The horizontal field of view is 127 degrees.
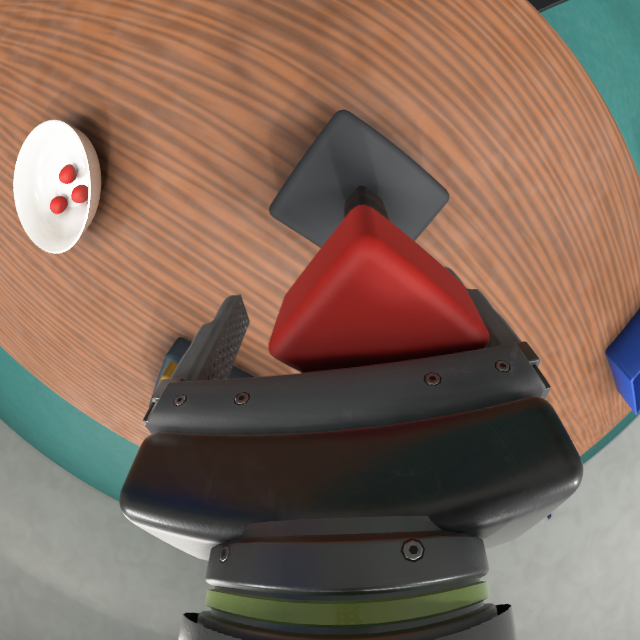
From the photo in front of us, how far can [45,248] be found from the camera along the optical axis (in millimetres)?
248

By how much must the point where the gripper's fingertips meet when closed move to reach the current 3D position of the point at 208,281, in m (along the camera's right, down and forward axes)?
(-0.148, -0.034, 0.175)

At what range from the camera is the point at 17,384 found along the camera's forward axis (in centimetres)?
175.7

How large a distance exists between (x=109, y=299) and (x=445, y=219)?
0.468 meters

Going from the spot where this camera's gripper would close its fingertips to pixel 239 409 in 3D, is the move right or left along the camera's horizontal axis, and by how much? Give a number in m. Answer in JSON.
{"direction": "left", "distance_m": 0.031}

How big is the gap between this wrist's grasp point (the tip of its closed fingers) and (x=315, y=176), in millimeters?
108

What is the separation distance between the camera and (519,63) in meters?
0.178

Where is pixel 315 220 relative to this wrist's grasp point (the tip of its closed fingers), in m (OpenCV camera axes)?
(-0.014, -0.067, 0.063)

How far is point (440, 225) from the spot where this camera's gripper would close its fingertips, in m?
0.206

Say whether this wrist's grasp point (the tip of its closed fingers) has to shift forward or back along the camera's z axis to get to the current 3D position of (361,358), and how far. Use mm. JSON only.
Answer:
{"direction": "back", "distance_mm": 77}

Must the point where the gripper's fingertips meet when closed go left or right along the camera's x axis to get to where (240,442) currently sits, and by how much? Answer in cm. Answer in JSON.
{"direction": "left", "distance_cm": 2.9}

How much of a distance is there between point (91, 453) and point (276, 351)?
11.908 ft

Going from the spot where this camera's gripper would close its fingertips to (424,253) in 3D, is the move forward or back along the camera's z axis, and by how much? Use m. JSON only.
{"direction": "back", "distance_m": 0.074}

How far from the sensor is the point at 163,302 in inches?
13.93

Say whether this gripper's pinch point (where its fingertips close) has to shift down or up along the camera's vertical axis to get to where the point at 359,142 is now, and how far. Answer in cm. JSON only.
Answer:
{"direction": "up", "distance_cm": 12.2}

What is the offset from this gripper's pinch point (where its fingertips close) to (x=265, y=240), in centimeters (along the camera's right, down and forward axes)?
(-7.1, -7.5, 14.8)

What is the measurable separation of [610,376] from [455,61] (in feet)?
2.429

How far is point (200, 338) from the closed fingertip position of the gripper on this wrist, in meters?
0.079

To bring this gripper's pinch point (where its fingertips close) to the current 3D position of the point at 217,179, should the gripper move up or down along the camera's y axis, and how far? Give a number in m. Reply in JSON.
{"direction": "up", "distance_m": 0.137}

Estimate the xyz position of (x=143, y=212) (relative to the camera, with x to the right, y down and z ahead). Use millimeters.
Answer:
(-214, -130, 288)
